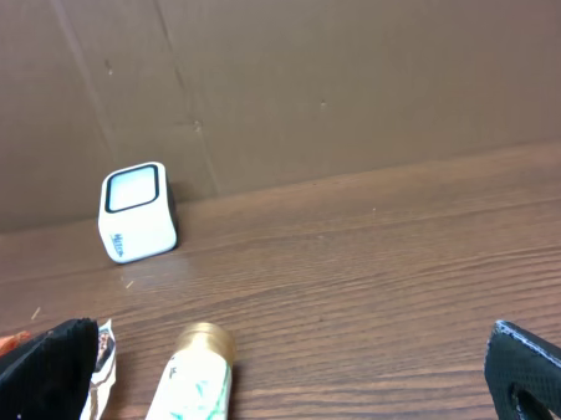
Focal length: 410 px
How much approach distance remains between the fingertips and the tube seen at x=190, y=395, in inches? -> I'd say 4.4 inches.
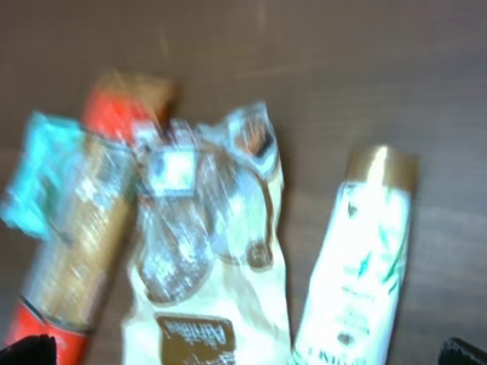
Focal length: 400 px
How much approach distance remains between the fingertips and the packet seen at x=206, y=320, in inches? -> I'd say 7.3 inches.
